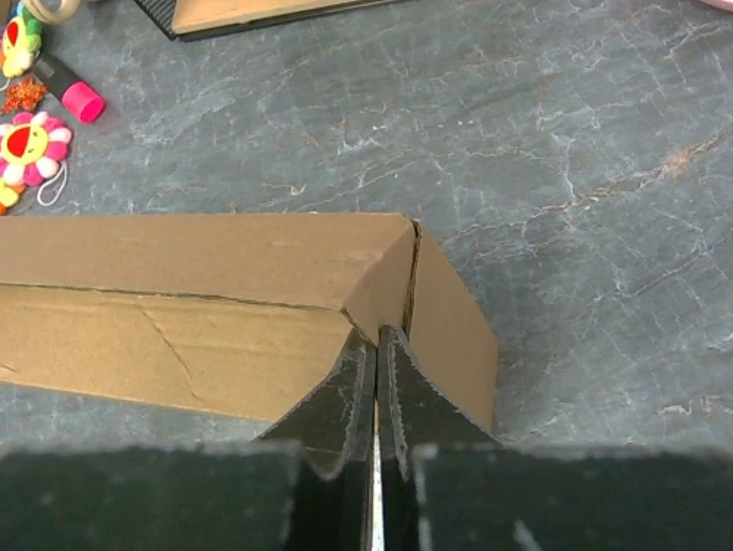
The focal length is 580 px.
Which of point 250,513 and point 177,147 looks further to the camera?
point 177,147

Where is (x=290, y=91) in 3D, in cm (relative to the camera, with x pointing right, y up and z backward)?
(-5.8, 14.0, -43.6)

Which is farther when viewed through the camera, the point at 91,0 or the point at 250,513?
the point at 91,0

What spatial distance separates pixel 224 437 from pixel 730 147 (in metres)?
0.351

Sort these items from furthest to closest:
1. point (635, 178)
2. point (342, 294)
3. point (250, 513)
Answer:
point (635, 178)
point (342, 294)
point (250, 513)

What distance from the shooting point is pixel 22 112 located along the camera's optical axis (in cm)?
51.2

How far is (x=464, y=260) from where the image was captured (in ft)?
1.151

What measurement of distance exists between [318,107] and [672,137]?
0.240 m

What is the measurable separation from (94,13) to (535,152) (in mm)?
447

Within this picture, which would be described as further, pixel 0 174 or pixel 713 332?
pixel 0 174

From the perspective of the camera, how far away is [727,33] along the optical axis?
335 millimetres

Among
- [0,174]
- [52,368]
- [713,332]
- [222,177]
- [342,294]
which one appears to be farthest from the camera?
[0,174]

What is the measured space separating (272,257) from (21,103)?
49.5 centimetres

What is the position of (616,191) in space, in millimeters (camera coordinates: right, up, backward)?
(147, 49, -331)

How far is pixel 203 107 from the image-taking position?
1.514ft

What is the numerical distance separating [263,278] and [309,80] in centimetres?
32.0

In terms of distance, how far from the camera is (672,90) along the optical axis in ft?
1.105

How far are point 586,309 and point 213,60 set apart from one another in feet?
1.162

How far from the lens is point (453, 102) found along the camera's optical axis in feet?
1.265

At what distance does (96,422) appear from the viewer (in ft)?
1.340

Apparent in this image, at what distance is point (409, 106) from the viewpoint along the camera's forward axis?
39.6cm

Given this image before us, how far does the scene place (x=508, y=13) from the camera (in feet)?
1.282

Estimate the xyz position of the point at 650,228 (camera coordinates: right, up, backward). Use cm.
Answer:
(16.1, 2.7, -31.9)
